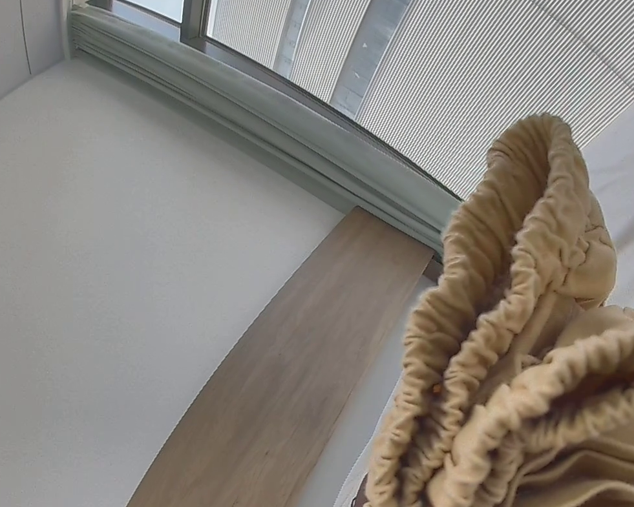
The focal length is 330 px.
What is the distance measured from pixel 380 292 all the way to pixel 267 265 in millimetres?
426

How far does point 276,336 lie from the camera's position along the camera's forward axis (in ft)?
3.494

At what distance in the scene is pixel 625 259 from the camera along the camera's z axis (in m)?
0.315

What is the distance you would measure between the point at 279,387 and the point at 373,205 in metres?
0.788

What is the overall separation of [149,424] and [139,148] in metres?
1.170

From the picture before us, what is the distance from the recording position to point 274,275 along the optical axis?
1260 millimetres

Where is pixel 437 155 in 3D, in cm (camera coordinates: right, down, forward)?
(43.2, -38.2, 121.8)

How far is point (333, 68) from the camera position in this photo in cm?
130.5

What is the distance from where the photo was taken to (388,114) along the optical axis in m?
1.263

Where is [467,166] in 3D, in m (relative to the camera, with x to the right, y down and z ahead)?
(0.528, -0.340, 1.158)

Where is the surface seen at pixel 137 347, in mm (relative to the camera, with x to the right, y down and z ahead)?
(-576, 264, 1023)

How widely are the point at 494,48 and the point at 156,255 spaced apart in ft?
4.247

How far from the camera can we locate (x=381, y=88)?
1.227 metres

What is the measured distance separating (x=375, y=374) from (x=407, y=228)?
2.031ft

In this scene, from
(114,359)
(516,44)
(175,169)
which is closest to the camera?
(516,44)

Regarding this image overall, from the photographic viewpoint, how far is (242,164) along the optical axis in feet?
5.164

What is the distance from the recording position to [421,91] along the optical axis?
1128mm

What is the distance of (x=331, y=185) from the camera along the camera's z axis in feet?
4.699

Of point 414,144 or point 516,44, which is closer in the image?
point 516,44

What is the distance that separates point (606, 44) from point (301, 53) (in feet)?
3.606

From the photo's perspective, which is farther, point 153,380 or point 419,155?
point 419,155

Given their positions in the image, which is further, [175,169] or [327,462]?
[175,169]

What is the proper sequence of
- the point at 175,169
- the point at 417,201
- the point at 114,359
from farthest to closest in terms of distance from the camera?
the point at 175,169 → the point at 417,201 → the point at 114,359
